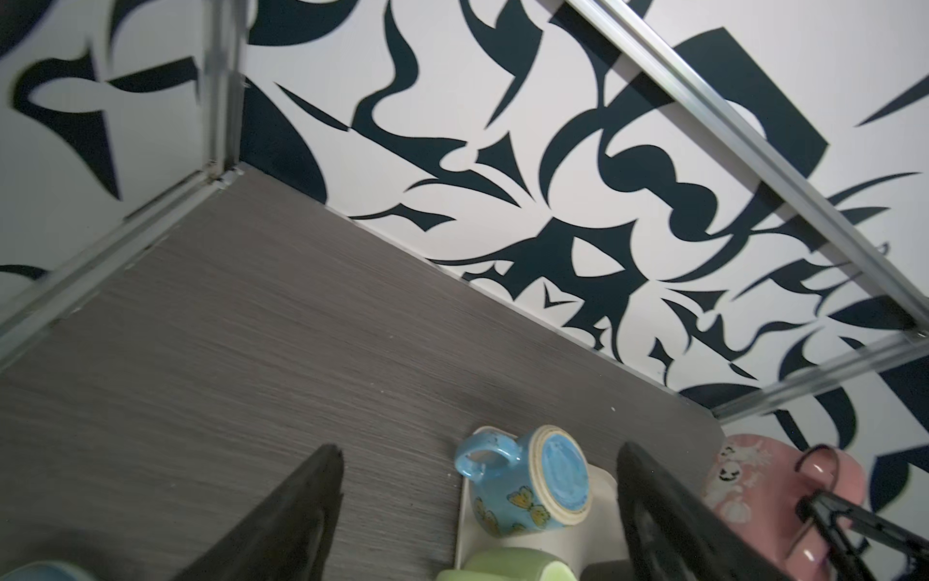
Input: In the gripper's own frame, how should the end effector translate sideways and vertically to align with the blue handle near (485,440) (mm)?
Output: Right by 12 millimeters / down by 199 millimeters.
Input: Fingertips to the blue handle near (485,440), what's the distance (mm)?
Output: 259 millimeters.
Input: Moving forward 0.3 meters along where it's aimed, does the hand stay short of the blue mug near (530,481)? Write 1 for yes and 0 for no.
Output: 0
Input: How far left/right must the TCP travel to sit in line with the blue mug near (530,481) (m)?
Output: Right by 0.054 meters.
